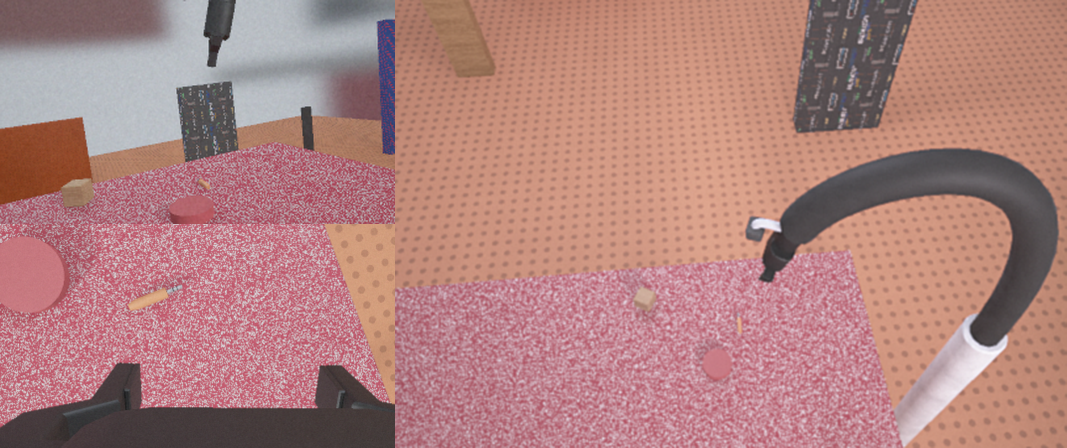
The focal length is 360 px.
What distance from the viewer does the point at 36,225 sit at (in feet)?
0.987

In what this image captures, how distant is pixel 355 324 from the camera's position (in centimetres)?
31.5

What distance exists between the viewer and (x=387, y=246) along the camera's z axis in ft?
3.754

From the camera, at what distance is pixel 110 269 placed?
0.305 m

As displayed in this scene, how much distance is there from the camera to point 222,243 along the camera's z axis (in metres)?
0.307

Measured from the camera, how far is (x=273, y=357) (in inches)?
12.37

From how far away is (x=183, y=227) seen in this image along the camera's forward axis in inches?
12.02

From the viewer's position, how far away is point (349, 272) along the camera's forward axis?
45.06 inches

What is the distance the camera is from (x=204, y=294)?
0.309 meters
